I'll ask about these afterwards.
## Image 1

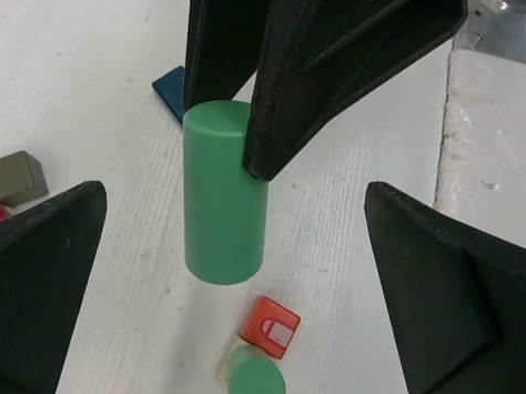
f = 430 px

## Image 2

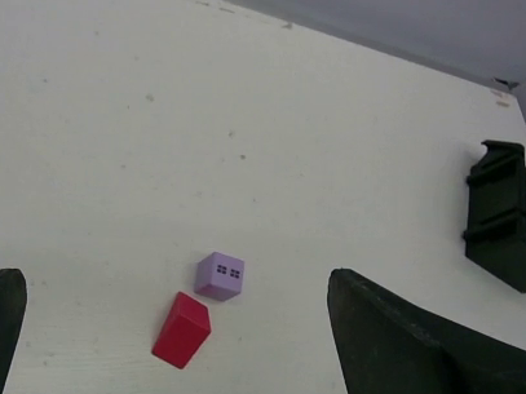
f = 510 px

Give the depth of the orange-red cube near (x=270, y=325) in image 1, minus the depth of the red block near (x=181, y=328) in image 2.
-11 centimeters
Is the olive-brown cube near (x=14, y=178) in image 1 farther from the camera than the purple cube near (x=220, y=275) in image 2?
no
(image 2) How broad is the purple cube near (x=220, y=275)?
4 centimeters
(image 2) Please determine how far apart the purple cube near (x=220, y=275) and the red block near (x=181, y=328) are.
5 centimeters
